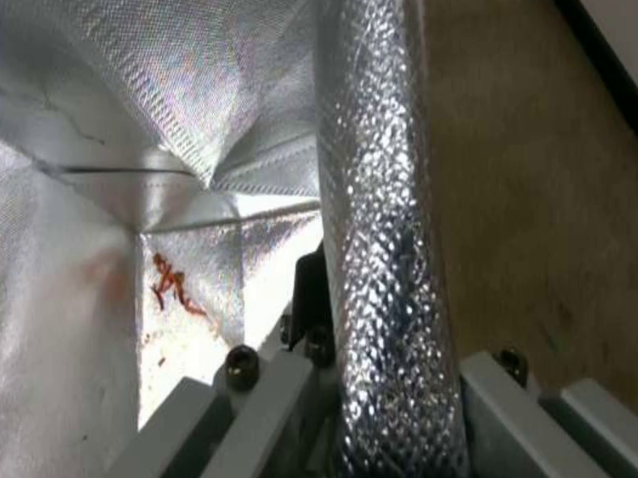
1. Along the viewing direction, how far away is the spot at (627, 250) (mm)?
I'd say 759 millimetres.
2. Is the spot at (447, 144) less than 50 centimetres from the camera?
no
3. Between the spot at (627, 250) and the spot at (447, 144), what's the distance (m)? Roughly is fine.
Just about 0.37 metres.
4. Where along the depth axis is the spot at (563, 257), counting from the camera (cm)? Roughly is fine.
76 centimetres, roughly.
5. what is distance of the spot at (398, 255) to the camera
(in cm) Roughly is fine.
That's 8 centimetres.
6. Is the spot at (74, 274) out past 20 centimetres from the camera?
yes
